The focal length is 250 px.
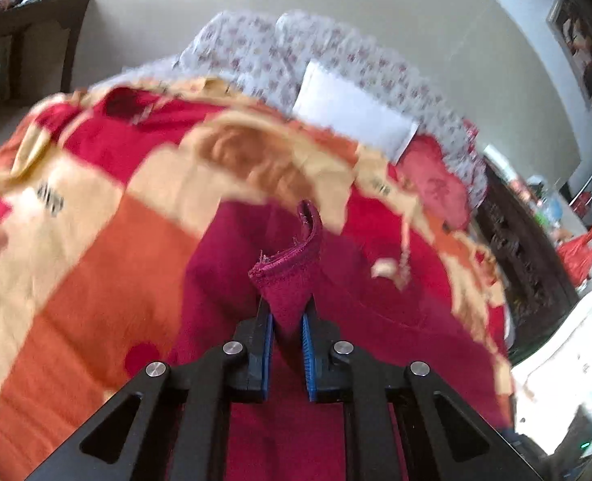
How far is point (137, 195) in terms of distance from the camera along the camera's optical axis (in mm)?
188

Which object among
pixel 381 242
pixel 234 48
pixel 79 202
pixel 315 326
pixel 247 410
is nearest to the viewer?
pixel 315 326

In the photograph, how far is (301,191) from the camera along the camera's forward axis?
0.33 meters

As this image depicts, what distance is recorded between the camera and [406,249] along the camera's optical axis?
0.41 meters

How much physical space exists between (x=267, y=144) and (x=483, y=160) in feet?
4.71

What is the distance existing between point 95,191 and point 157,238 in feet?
0.28

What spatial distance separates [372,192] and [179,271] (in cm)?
36.5

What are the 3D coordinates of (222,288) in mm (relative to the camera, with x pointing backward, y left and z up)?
(-166, 51, -33)

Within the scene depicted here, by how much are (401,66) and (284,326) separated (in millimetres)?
937

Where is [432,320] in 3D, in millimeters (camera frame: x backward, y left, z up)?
(-250, -161, -92)

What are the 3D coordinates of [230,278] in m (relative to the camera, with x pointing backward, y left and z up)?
(-0.169, 0.045, -0.026)

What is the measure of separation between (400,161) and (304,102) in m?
0.38

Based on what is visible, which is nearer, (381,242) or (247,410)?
(247,410)

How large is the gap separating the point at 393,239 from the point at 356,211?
8.5 centimetres

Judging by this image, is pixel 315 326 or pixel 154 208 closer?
pixel 315 326

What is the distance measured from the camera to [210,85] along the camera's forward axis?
520mm

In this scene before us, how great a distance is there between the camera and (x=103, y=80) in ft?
2.88

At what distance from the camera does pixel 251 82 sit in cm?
64.9

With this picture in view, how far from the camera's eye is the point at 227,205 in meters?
0.18

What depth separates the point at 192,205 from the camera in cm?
20.5

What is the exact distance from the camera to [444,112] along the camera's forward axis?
749 millimetres

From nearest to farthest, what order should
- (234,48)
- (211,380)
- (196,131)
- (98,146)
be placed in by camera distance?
(211,380), (98,146), (196,131), (234,48)

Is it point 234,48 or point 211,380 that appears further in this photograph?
point 234,48
